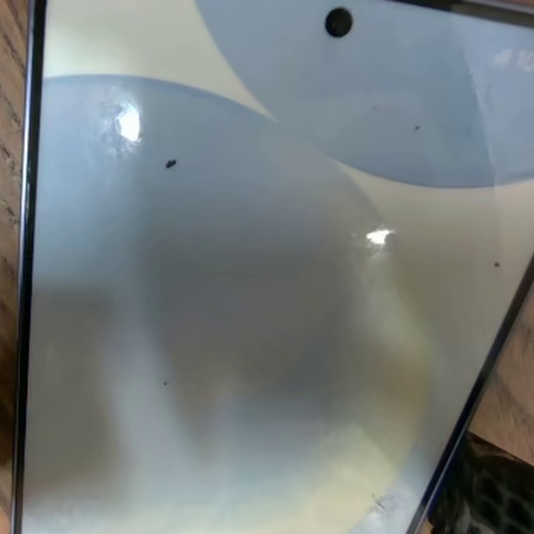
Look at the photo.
Question: how far is the hand from the phone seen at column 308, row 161 at the finger tips
(in centimeters) Number only.
Answer: 6

